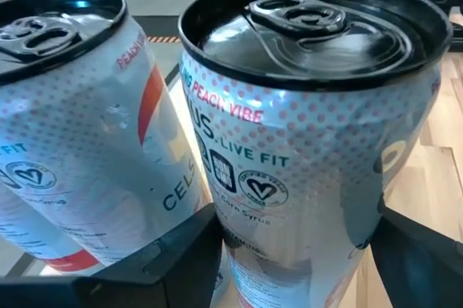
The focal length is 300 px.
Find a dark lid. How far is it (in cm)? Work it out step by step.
Location: (296, 43)
Endpoints: (185, 44), (448, 44)
Size in the image = 448 - 185 = 263 px
True size ≈ 5.2 cm
Depth = focal length * true size / size in the image = 300 * 5.2 / 263 = 5.9 cm
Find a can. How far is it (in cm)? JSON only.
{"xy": [304, 197], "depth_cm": 6.6}
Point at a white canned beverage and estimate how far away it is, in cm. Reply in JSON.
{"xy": [79, 132], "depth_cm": 7.5}
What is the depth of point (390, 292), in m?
0.089
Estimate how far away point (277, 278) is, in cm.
9.3
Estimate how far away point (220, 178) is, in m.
0.072
